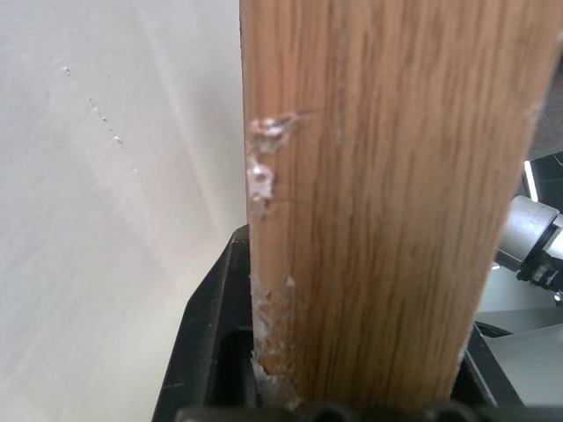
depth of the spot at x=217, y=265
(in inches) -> 3.1
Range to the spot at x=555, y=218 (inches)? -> 12.1
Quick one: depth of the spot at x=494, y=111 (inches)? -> 1.8
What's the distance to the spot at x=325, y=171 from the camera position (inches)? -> 2.0
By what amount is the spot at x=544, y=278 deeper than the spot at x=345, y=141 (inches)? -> 10.1
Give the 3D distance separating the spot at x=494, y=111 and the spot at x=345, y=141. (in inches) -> 0.8
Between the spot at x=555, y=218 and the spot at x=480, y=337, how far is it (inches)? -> 12.6
